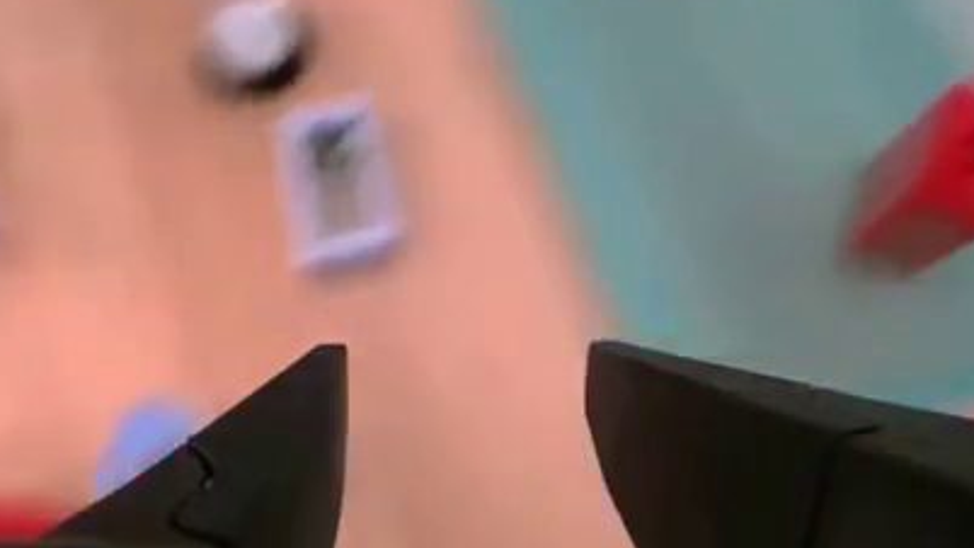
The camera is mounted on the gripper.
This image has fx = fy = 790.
Would you say the red block @ [948, 180] is less than 40 centimetres from the gripper's fingertips?
yep
